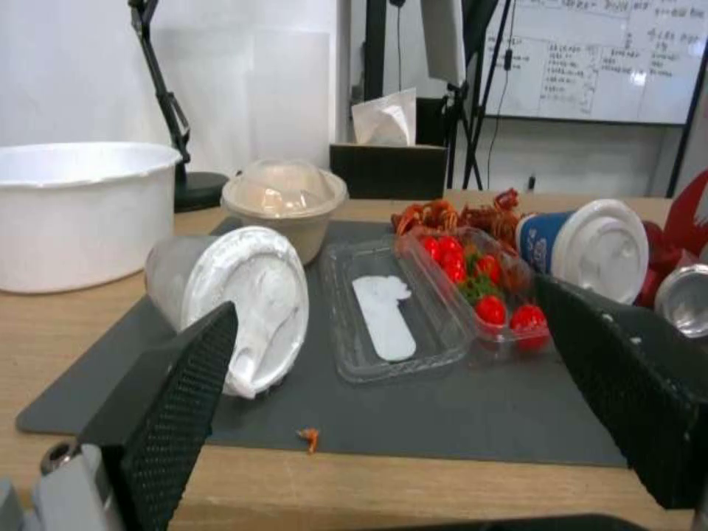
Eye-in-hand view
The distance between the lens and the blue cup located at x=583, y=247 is 0.316m.
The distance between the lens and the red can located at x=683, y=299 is 0.317m.
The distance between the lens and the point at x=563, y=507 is 0.184m.
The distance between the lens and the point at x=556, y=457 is 0.209m.
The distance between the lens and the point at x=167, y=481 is 0.079m.
